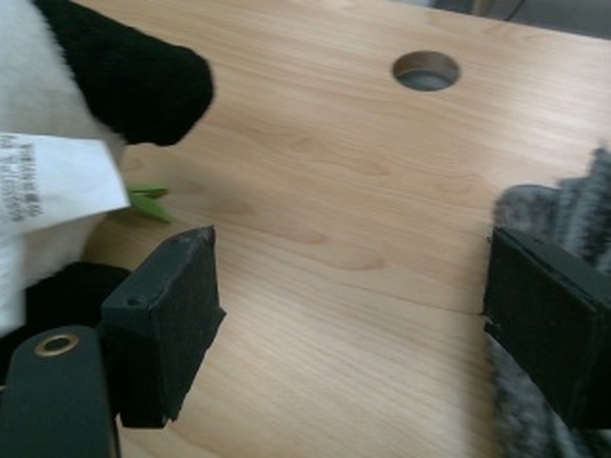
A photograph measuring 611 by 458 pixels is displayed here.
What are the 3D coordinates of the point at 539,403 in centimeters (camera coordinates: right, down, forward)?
(9.0, 6.7, 15.6)

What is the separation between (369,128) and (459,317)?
0.445 ft

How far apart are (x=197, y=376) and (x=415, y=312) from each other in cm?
10.4

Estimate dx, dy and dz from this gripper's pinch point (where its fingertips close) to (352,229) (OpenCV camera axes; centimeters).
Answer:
(1.3, -0.6, 11.3)

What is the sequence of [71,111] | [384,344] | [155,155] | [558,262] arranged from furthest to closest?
[155,155] > [384,344] > [71,111] > [558,262]

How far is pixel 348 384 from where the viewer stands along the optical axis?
17.8 centimetres

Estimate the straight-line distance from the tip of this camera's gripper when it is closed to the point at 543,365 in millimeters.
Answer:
52

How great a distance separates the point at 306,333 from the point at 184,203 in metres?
0.110

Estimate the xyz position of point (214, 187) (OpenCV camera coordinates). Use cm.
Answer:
(-5.4, -2.5, 25.2)

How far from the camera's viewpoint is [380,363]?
0.182 m

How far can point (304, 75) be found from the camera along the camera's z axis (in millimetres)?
309

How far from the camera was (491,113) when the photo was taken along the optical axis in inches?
10.47

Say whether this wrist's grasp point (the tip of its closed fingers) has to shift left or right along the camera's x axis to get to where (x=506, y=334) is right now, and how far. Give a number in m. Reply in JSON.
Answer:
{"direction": "right", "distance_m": 0.032}

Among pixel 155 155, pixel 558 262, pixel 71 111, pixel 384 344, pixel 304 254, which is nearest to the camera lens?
pixel 558 262

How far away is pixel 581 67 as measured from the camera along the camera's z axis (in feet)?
0.931

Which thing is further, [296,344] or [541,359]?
[296,344]

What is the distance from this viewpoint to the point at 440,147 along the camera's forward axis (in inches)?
9.95

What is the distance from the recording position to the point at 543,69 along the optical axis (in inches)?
11.29

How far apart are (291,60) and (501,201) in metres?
0.194

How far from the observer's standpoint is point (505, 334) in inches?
3.51

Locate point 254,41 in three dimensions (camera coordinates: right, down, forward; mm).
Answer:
(-41, -155, 343)

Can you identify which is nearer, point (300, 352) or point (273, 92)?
point (300, 352)

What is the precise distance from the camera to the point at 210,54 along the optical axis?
1.107 ft

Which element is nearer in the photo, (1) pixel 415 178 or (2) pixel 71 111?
(2) pixel 71 111

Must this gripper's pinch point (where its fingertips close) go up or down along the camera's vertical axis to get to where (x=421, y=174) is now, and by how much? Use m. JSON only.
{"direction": "up", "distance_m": 0.038}

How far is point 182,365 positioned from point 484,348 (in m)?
0.147

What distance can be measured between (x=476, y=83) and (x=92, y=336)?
0.959ft
